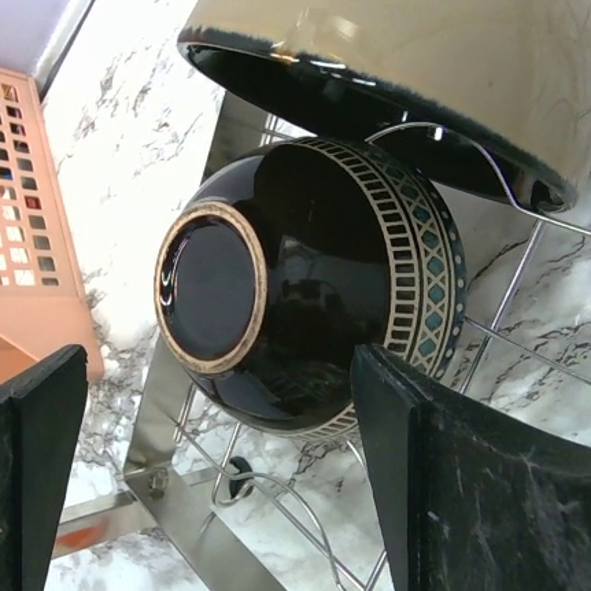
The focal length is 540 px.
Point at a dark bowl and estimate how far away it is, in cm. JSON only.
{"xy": [316, 248], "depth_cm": 14.5}
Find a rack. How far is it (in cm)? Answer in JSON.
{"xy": [176, 502], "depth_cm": 26.2}
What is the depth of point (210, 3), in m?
0.117
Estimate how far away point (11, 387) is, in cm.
11.0
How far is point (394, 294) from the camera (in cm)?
14.3
